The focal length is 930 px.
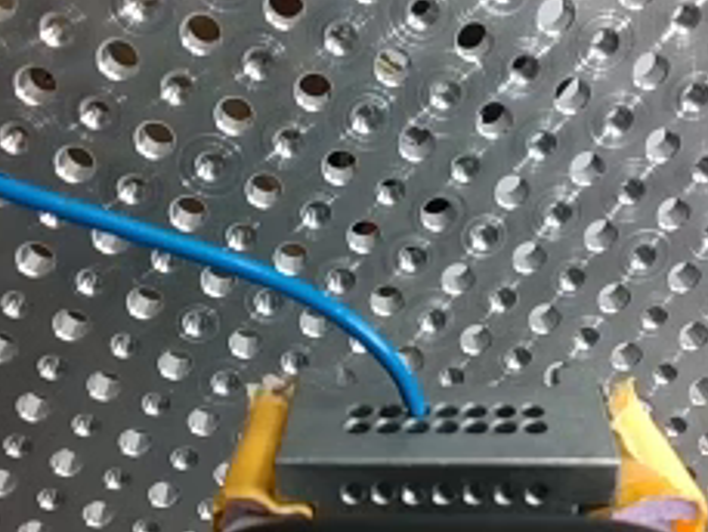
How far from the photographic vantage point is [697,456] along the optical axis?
11.00 inches

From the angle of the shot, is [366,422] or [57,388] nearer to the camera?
[366,422]

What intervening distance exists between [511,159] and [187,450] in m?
0.126

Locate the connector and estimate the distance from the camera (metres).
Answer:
(449,480), 0.109 metres

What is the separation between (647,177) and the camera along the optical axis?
0.782 ft

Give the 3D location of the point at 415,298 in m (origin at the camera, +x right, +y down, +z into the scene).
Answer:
(0.017, 0.009, 0.251)

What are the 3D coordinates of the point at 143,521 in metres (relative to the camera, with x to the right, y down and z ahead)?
(-0.063, 0.077, 0.284)

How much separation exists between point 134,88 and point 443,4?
0.245 feet

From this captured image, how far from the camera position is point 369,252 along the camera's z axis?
0.804 ft

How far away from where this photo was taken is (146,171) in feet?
0.764

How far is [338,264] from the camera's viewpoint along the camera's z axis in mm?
246

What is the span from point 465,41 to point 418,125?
0.90 inches

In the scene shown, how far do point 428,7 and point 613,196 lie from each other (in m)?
0.069

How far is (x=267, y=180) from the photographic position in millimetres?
241

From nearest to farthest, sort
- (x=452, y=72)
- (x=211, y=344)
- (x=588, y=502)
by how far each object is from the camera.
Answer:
(x=588, y=502) < (x=452, y=72) < (x=211, y=344)

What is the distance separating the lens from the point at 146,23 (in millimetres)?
217

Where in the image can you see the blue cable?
[122, 224]

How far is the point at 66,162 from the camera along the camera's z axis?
23.5 centimetres

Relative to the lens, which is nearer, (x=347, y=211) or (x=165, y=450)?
(x=347, y=211)
